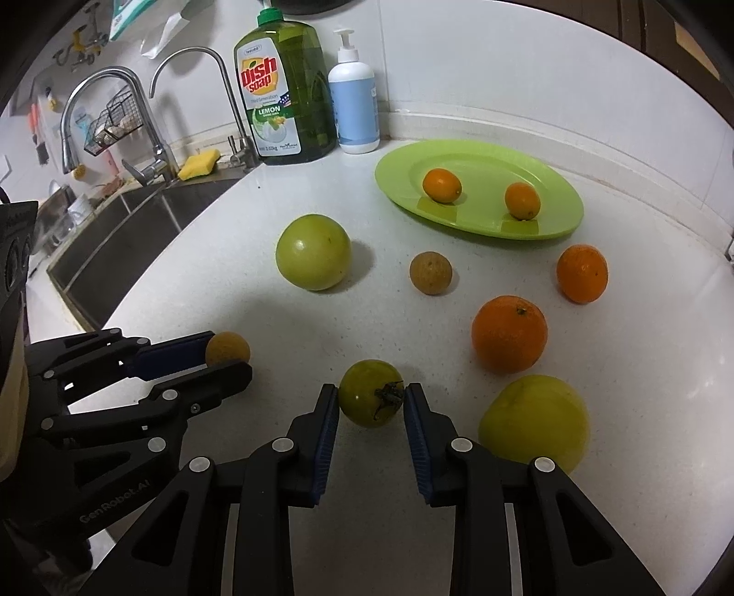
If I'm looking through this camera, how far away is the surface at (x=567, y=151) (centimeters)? It's about 28.3 centimeters away.
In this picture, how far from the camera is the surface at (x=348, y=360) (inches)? The surface at (x=348, y=360) sits about 6.3 inches away.
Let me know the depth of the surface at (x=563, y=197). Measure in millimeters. Close to 227 millimeters.
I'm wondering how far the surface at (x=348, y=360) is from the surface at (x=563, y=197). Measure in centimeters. About 26.9 centimeters, straight-line.
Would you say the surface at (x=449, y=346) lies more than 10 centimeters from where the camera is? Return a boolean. True
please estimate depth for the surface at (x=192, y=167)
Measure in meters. About 0.435 meters.
